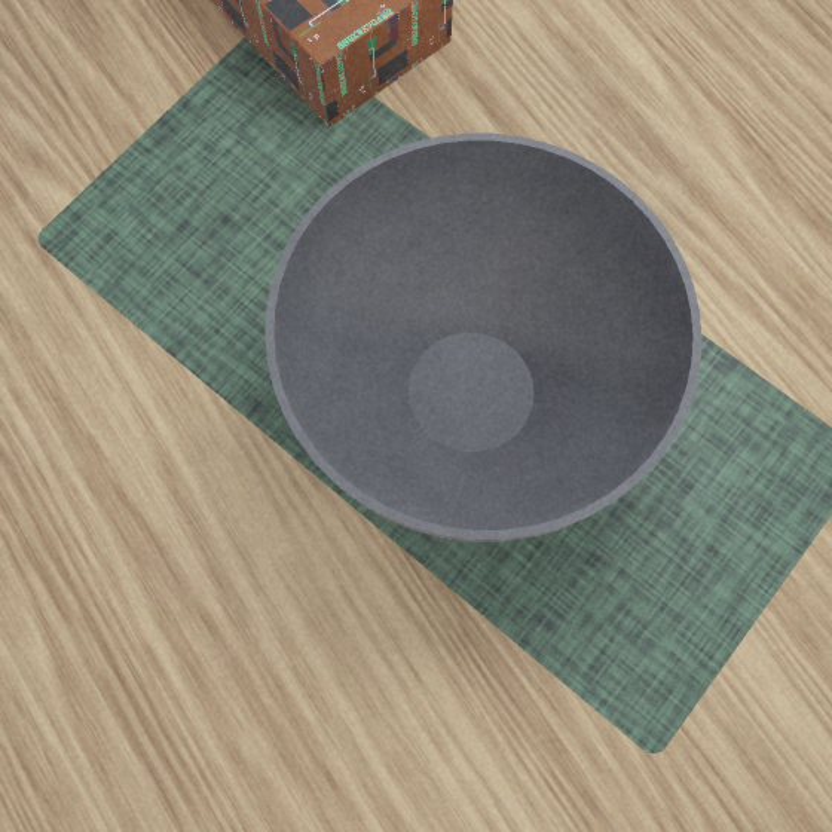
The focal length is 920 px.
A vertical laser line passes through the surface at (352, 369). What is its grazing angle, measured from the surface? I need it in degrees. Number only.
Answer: 41
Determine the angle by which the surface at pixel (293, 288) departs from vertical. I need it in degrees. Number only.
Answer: 11
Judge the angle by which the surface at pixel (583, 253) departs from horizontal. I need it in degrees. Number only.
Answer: 60
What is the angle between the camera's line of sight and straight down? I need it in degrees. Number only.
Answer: 17
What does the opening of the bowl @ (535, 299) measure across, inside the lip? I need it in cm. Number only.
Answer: 20.2
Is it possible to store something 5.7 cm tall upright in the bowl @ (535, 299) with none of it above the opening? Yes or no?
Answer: yes
